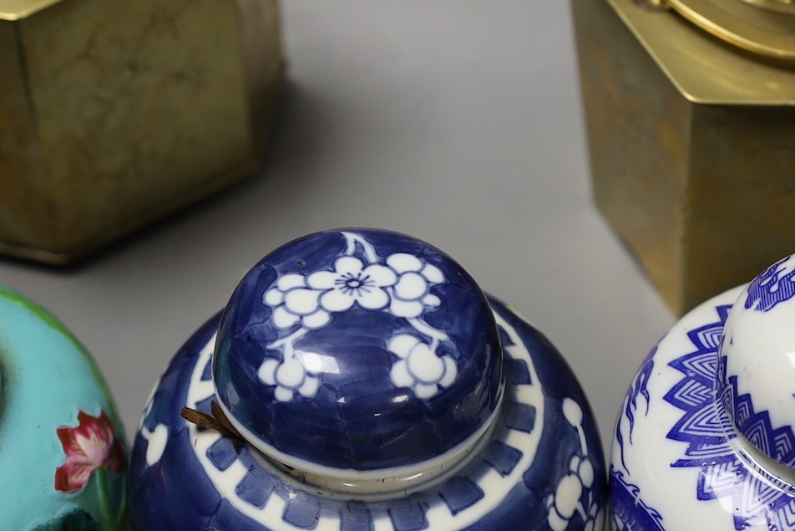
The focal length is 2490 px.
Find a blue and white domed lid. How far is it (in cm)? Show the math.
Location: (358, 353)
Edge pixels: (217, 346), (502, 364)
Size in pixels = √((502 − 217)² + (364 − 346)²) = 286 px
Real size ≈ 7.4 cm
Distance from the camera = focal length × real size / size in pixels = 2490 × 7.4 / 286 = 64.4 cm
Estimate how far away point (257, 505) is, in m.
0.670
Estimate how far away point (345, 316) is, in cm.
64.8
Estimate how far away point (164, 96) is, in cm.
83.8
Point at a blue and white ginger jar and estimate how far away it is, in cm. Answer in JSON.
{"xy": [367, 490], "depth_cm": 66.5}
